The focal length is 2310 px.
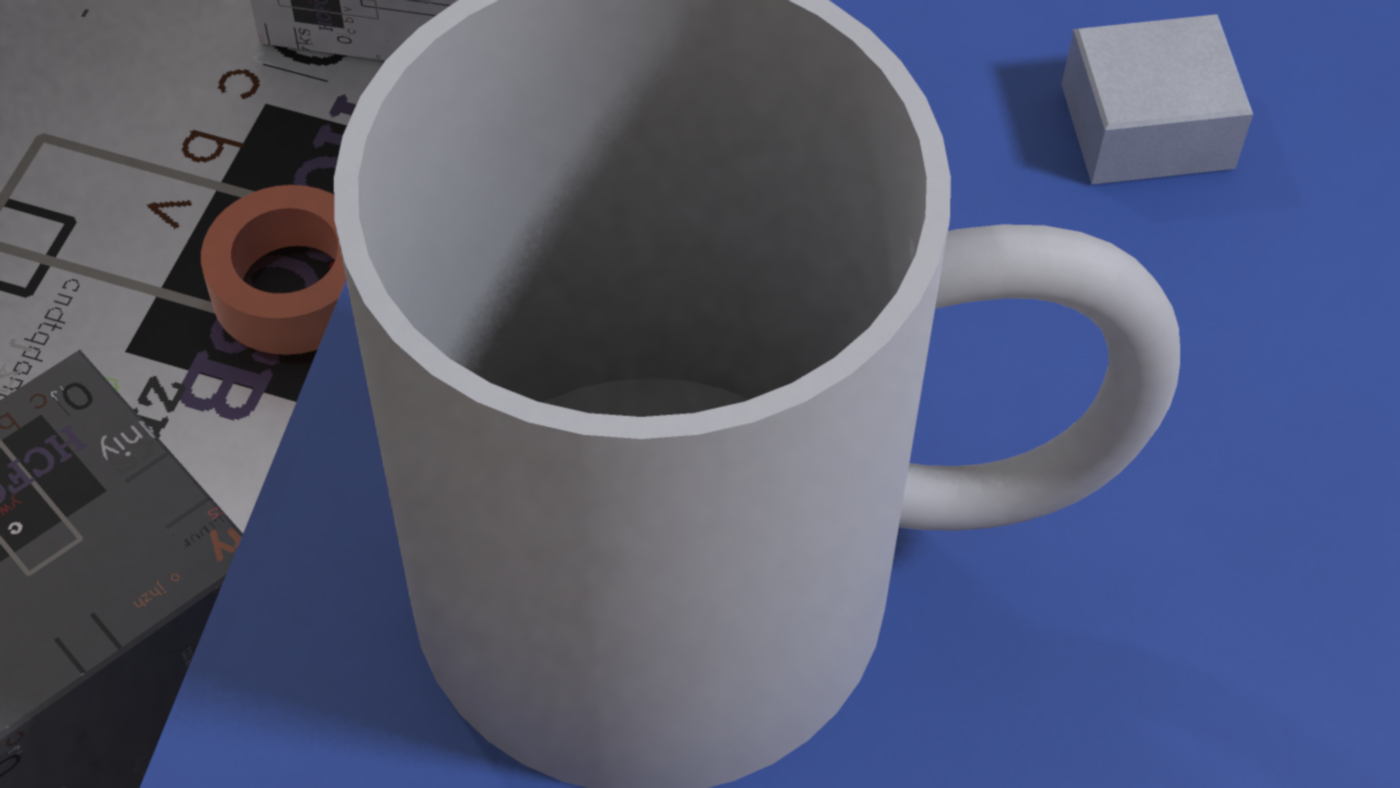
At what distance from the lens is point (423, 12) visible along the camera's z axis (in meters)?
0.735

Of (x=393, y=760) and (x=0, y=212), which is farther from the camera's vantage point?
(x=0, y=212)

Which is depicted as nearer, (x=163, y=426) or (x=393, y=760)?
(x=393, y=760)

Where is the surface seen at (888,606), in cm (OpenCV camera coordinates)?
(3.0, 3.4, 37.1)

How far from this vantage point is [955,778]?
1.164ft

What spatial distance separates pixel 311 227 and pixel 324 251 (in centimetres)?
1.1

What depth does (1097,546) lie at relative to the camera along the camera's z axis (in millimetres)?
377

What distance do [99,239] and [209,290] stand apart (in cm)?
5.2

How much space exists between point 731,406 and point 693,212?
86 millimetres

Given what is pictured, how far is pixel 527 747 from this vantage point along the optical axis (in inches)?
13.73

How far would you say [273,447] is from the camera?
677 millimetres

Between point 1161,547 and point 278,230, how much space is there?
397mm

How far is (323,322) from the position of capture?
68.7 centimetres

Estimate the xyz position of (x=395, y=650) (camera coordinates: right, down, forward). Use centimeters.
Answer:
(-4.8, 4.1, 36.6)

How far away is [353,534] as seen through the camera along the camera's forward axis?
37.7 cm

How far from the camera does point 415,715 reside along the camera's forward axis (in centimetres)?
36.0

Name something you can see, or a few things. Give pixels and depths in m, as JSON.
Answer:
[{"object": "block", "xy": [1155, 99], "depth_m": 0.408}]
